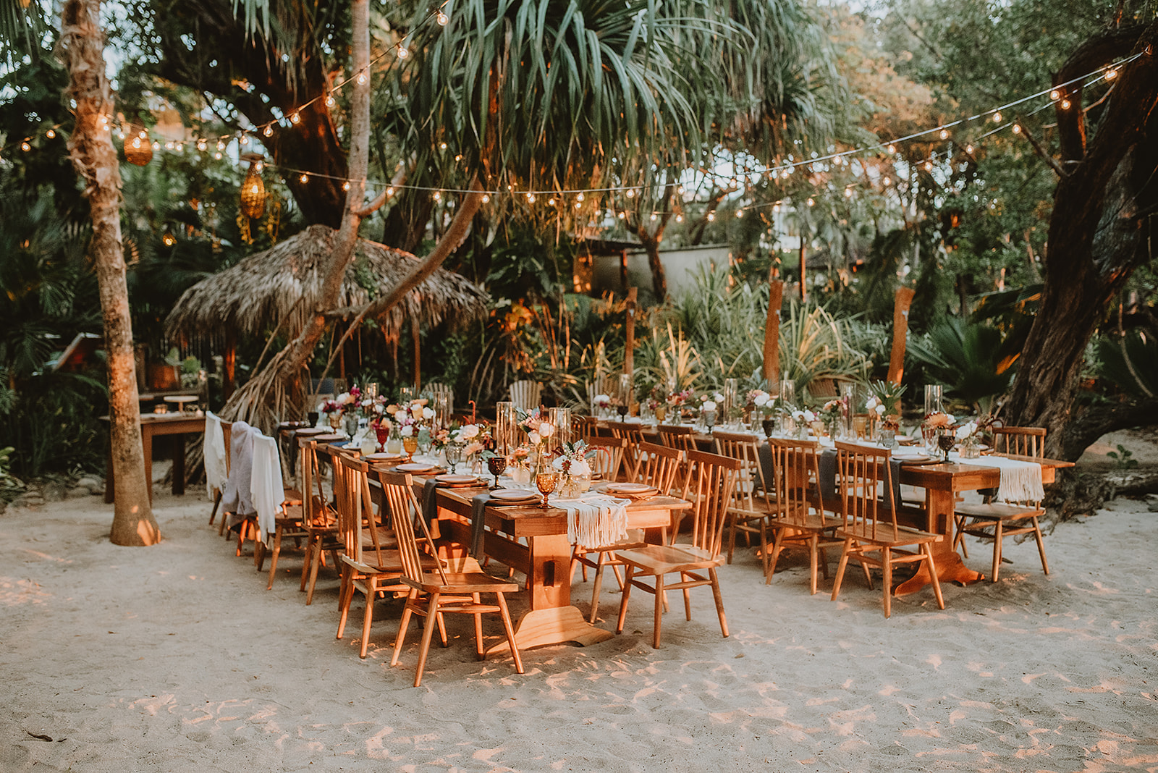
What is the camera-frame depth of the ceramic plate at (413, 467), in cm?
508.2
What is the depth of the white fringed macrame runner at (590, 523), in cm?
400.8
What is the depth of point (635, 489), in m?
4.48
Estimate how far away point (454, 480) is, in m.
4.60
